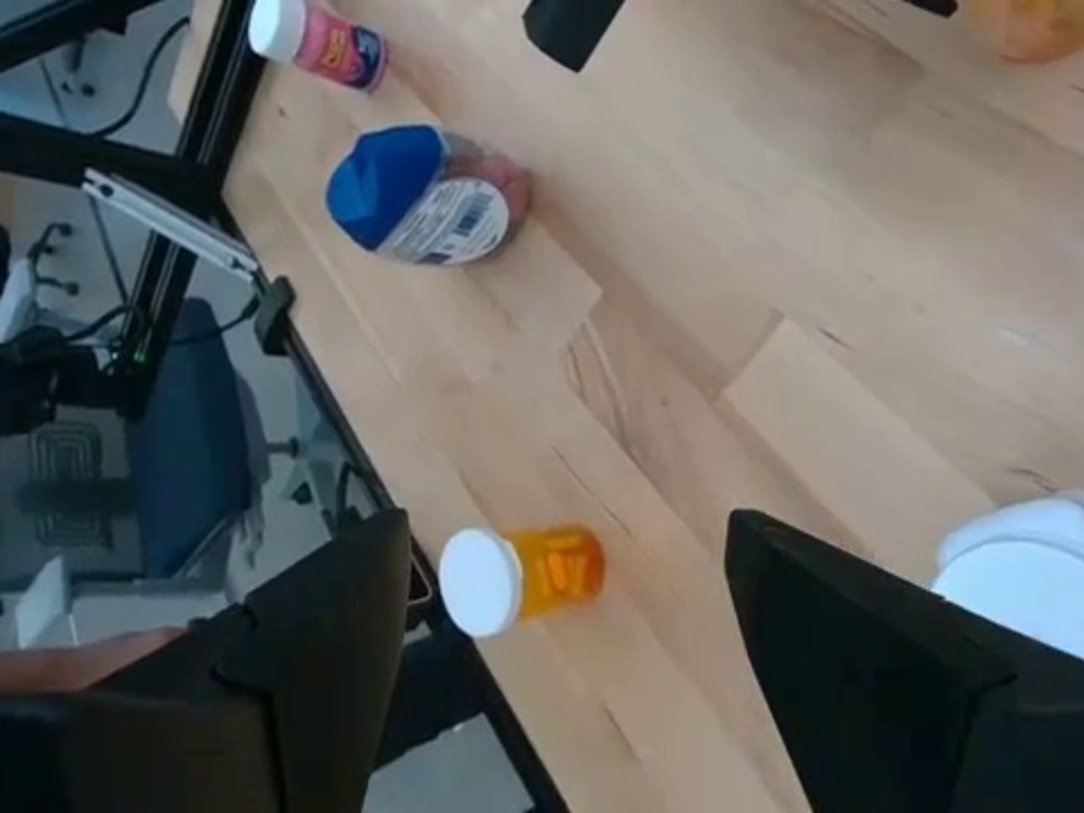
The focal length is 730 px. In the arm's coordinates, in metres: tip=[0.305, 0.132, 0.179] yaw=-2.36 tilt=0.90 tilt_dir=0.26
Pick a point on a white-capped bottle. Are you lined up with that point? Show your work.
White-capped bottle: at (1060, 581)
Spot straight below the gripper: (969, 485)
Offset right in the picture ≈ 0.037 m
Offset up in the picture ≈ -0.017 m
Picture right, in the arm's axes = (cos(yaw), sin(yaw)) = (cos(-2.36), sin(-2.36)) = (-0.710, -0.704)
Picture up, in the arm's axes = (-sin(yaw), cos(yaw)) = (0.704, -0.710)
Move = offset right * picture right + offset up * picture up = 0.037 * (-0.710, -0.704) + (-0.017) * (0.704, -0.710) = (-0.038, -0.014) m
New position = tip + move = (0.305, 0.132) + (-0.038, -0.014) = (0.267, 0.118) m
Length of the move = sqrt((-0.038)^2 + (-0.014)^2) = 0.040 m
Lined up (within 0.02 m)? 0.040 >= 0.02, so no
